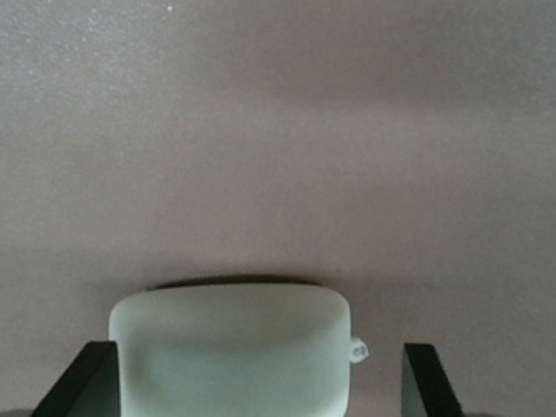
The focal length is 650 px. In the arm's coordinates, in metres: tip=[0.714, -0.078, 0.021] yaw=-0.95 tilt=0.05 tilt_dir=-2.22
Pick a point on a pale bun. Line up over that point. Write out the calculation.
Pale bun: pixel (237, 377)
Spot straight below the gripper: (258, 394)
Gap right in the picture ~ -0.004 m
Gap up in the picture ~ 0.014 m
Picture right, in the arm's axes = (cos(yaw), sin(yaw)) = (cos(-0.95), sin(-0.95)) = (0.582, -0.813)
Picture up, in the arm's axes = (-sin(yaw), cos(yaw)) = (0.813, 0.582)
Move = gap right * picture right + gap up * picture up = -0.004 * (0.582, -0.813) + 0.014 * (0.813, 0.582) = (0.009, 0.011) m
Target = tip + move = (0.714, -0.078) + (0.009, 0.011) = (0.723, -0.067) m
Distance to move = sqrt(0.009**2 + 0.011**2) = 0.014 m
Lined up before moving (within 0.02 m)? 0.014 < 0.02, so yes
